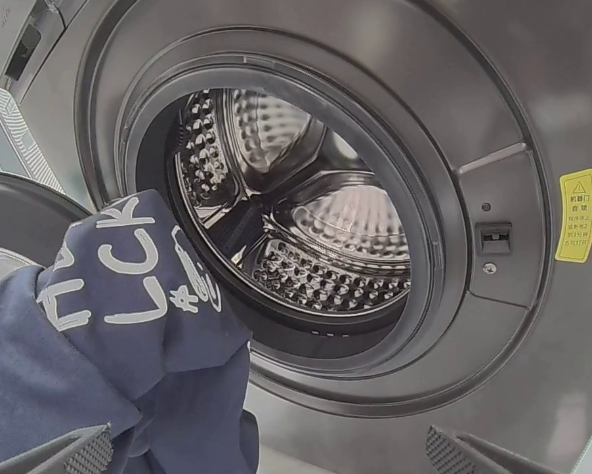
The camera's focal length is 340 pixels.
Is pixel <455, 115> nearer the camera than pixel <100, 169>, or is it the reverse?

pixel <455, 115>

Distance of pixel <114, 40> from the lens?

about 23.0 centimetres

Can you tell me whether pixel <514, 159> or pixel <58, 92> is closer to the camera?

pixel <514, 159>

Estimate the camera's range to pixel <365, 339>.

about 32.8 centimetres

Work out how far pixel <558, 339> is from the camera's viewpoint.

about 19.3 centimetres

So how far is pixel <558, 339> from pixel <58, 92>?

about 48.8 centimetres

